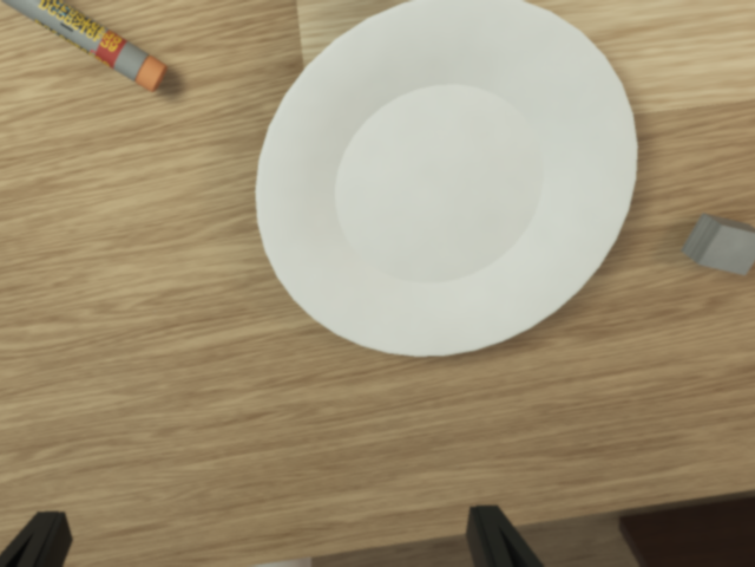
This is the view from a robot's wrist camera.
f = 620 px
- left-right and up-down from the gripper axis to the marker near (93, 39): 9.7 cm left and 7.1 cm up.
- the plate near (446, 175) left or right of hand: Right.
- end effector lateral offset to the block near (724, 243): 25.7 cm right.
- camera-to-block near (724, 243) distance: 36.5 cm.
- the surface at (57, 264) side relative to gripper (left/right): Left.
